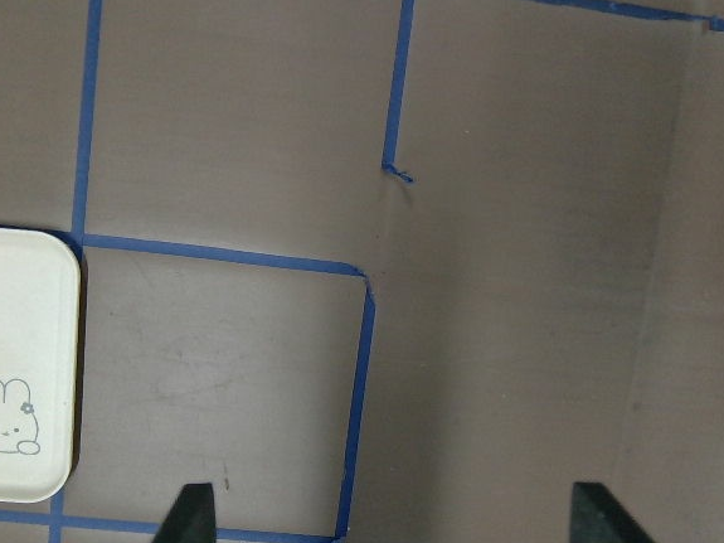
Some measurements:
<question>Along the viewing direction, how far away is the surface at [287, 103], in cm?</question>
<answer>46.9</answer>
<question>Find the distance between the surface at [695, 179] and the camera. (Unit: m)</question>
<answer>0.502</answer>
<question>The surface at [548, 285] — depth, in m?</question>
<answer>0.500</answer>
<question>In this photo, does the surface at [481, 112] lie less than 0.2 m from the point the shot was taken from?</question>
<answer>no</answer>
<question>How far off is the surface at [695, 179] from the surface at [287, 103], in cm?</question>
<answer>34.9</answer>
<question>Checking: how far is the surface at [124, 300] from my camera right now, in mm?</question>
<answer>472</answer>
